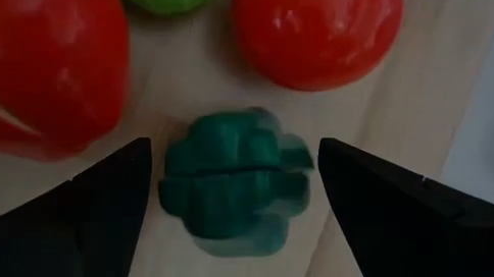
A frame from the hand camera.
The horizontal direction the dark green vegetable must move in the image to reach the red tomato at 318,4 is right.
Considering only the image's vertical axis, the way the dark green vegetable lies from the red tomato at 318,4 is down.
